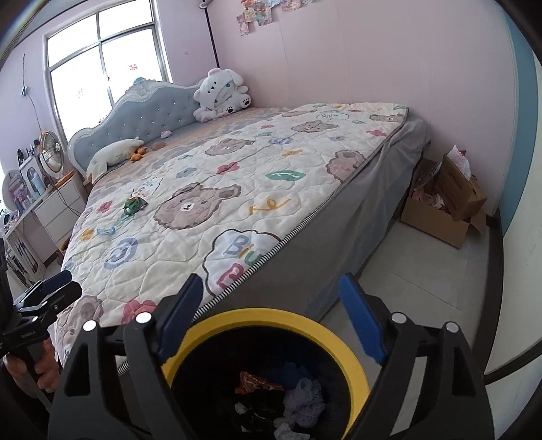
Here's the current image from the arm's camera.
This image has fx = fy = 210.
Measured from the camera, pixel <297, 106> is 67.1 inches away.
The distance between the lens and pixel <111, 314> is 9.8 inches.
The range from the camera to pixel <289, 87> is 64.6 inches.
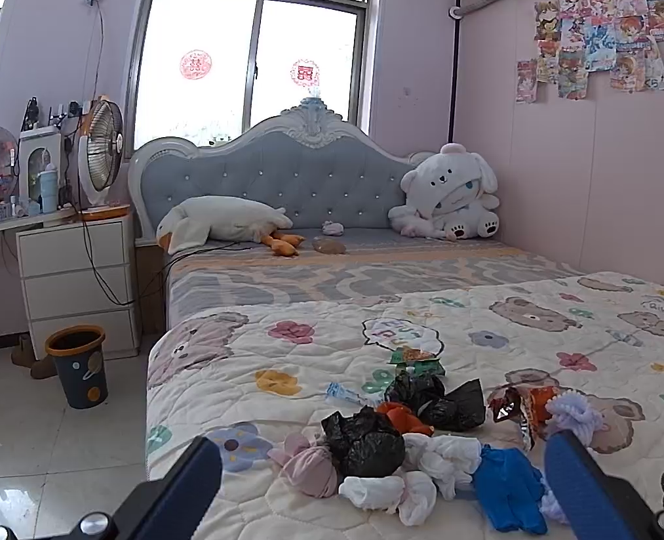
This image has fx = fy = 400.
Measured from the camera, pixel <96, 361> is 54.6 inches away.
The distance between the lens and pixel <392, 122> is 100.9 inches.
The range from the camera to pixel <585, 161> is 67.8 inches.
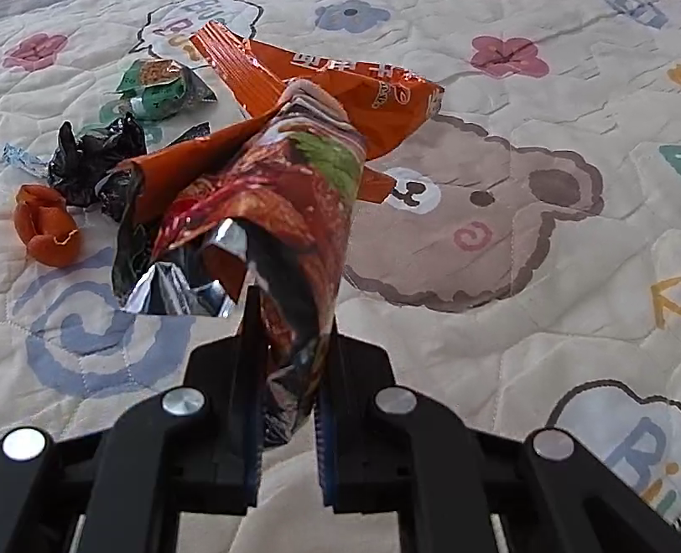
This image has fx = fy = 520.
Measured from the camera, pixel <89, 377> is 9.8 inches away.
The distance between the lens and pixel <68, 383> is 9.6 inches.
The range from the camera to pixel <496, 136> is 14.5 inches.
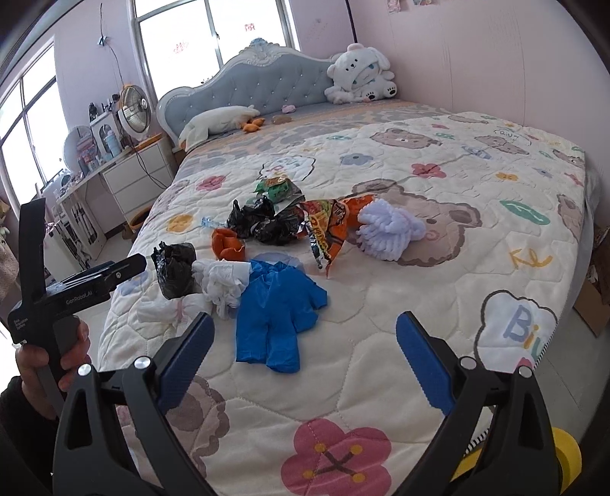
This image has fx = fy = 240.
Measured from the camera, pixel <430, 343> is 3.1 inches away.
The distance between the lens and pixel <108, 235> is 75.9 inches.
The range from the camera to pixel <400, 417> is 5.3 inches.
